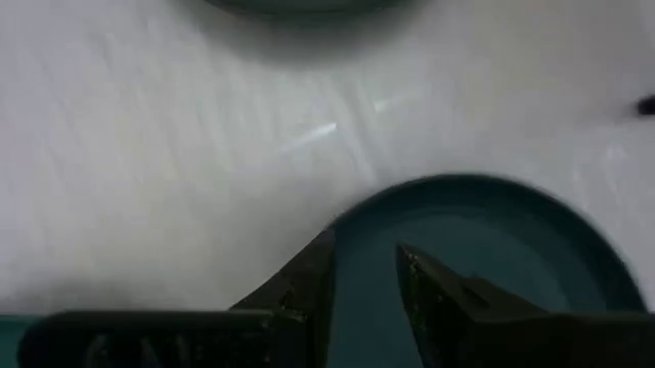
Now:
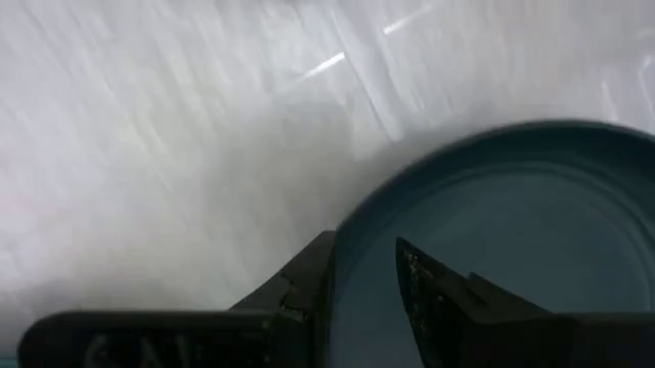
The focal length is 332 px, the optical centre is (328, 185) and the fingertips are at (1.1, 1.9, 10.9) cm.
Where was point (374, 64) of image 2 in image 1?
[359, 131]
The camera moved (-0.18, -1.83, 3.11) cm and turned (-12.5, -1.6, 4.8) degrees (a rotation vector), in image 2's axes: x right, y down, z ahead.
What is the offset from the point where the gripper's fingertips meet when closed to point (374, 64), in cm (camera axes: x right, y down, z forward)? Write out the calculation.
Match in image 1: (359, 131)
Lens distortion: small, but the parallax is too slight for a reliable depth
Depth ~ 13.5 cm
Right of the camera = (x - centre x) * depth / focal length = (374 - 328) * 13.5 / 332 = 1.9 cm
Down from the camera = (y - centre y) * depth / focal length = (64 - 185) * 13.5 / 332 = -4.9 cm
Offset = (right, down, depth) - fingertips = (1.9, -4.9, 13.5) - (1.1, 1.9, 10.9) = (0.8, -6.8, 2.6) cm
Between the fingers? no
